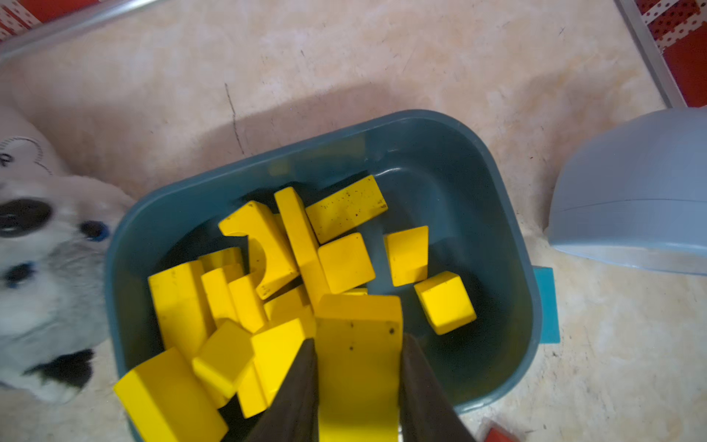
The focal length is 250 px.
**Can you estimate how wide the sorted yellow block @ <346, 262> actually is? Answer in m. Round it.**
0.03 m.

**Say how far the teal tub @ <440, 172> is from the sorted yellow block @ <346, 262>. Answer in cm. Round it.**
11 cm.

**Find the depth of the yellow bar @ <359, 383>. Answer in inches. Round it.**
3 in.

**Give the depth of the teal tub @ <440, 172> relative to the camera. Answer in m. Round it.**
0.20 m.

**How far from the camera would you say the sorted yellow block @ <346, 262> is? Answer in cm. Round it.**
15 cm.

